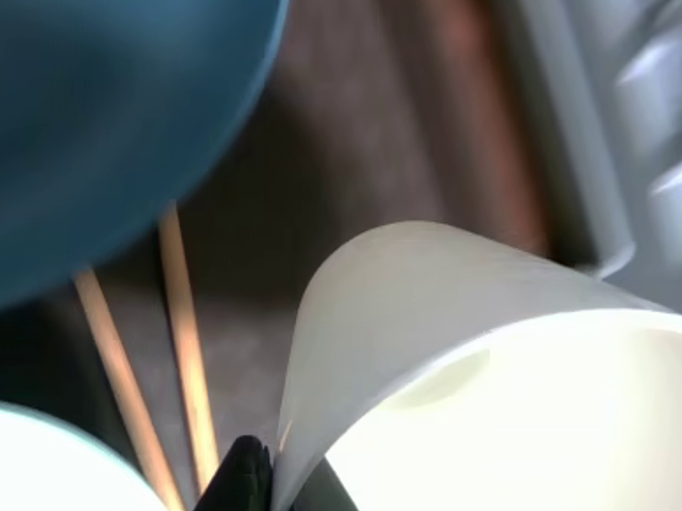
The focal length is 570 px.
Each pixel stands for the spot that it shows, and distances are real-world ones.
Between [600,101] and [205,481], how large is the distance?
0.604 ft

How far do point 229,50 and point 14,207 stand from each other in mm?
68

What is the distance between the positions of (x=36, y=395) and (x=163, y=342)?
39 mm

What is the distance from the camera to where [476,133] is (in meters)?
0.238

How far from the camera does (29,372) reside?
0.152m

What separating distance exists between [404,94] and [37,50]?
13.1 cm

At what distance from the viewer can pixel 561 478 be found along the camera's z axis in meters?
0.122

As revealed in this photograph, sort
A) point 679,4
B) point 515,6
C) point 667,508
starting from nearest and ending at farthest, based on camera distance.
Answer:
point 667,508
point 679,4
point 515,6

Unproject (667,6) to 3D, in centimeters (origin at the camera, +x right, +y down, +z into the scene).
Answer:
(10.1, -7.8, 19.2)

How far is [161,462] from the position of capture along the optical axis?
0.166 m

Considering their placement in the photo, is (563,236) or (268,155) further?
(563,236)

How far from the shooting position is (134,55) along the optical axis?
16.0 cm

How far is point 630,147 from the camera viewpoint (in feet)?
0.686

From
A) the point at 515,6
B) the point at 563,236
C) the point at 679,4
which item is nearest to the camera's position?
the point at 679,4

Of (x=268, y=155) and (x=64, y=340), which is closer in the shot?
(x=64, y=340)

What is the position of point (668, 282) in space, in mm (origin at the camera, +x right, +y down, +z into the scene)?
(114, 10, 215)

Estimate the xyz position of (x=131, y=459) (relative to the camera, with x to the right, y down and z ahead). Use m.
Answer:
(-0.063, 0.062, 0.165)

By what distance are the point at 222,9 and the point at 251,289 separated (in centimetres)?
8.6

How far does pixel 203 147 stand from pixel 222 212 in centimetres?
6.1

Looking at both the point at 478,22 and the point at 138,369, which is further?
the point at 478,22

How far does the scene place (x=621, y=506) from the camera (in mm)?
113

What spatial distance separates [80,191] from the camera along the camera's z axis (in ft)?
0.457

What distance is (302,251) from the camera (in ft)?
0.653
